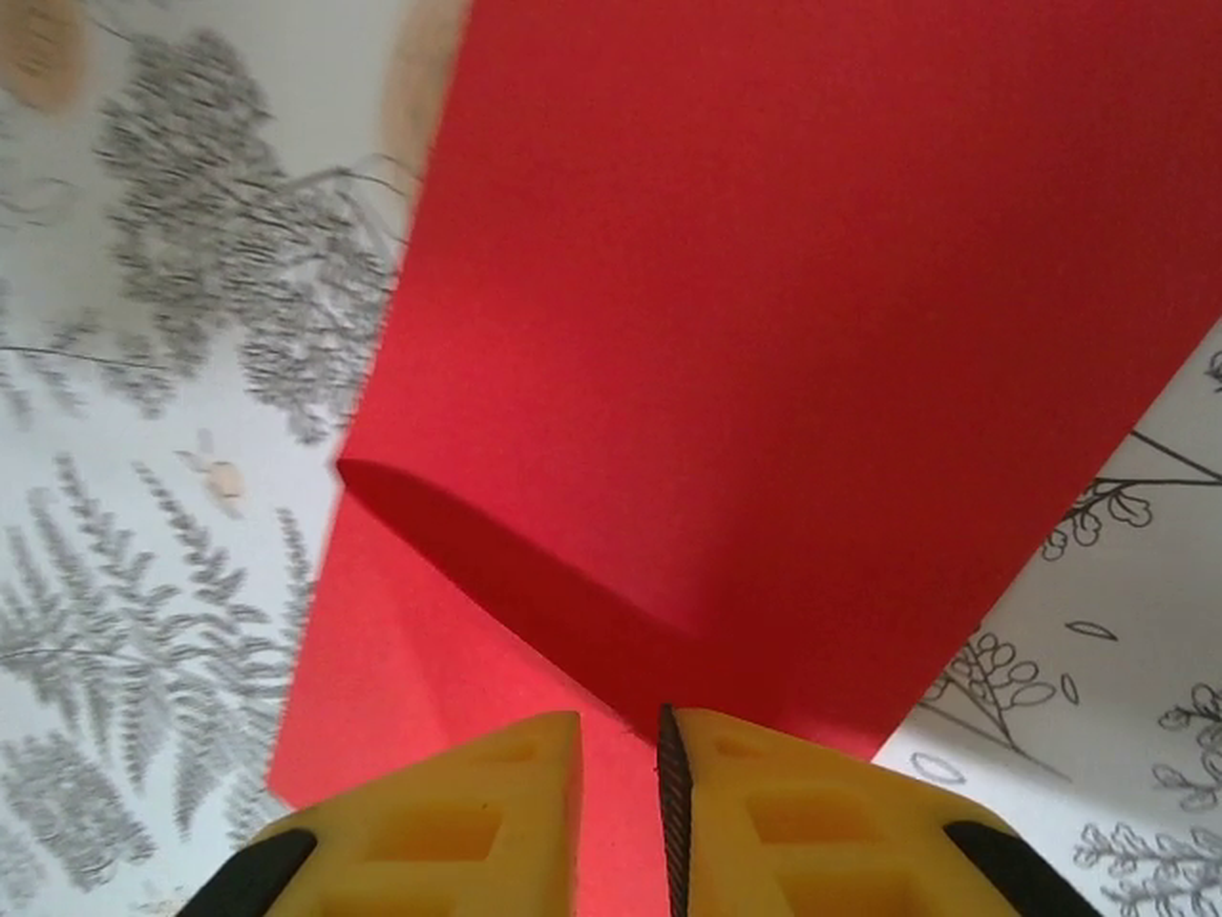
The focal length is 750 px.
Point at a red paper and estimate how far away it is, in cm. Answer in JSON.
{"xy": [791, 300], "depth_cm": 9.0}
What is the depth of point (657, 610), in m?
0.110
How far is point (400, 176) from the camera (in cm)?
11.0
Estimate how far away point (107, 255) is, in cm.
14.5
